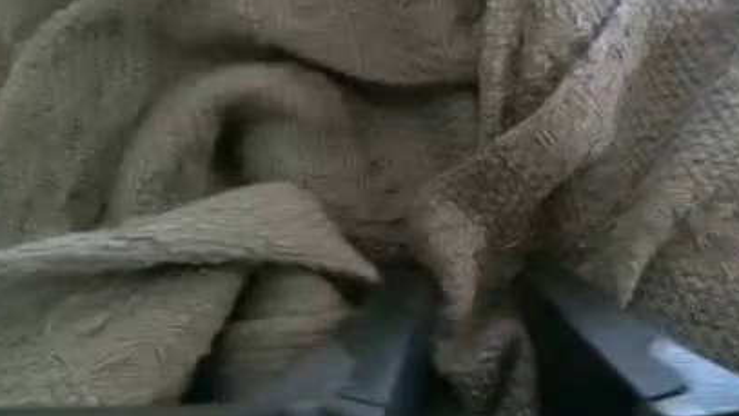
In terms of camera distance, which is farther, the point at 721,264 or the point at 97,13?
the point at 97,13

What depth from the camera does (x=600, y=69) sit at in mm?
90

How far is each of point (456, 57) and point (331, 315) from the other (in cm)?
4.9

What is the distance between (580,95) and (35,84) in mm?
100

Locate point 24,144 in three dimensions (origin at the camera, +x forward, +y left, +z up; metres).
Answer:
(0.117, 0.065, 0.012)

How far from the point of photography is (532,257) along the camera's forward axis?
100mm

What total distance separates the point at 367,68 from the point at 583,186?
4.3cm

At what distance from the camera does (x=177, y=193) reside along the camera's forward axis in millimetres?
114

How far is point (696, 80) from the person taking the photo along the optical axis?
0.089 meters

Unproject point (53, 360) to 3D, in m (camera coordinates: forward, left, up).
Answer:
(0.092, 0.046, -0.022)

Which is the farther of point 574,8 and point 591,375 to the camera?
point 574,8

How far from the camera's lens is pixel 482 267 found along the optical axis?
0.315ft

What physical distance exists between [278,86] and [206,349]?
0.047 m

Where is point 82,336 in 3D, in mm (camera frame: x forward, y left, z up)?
(93, 42, -19)

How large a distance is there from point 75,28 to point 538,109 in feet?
0.291

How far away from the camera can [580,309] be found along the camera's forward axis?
0.080 meters

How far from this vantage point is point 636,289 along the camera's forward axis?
8.6cm

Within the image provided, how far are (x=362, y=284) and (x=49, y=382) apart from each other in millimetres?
48

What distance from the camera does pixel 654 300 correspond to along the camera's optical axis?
85 millimetres

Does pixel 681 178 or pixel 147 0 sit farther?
pixel 147 0

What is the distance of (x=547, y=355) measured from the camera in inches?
3.40

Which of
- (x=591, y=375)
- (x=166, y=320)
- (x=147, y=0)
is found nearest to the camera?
(x=591, y=375)

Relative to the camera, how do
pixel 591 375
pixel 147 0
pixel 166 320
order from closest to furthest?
pixel 591 375 < pixel 166 320 < pixel 147 0
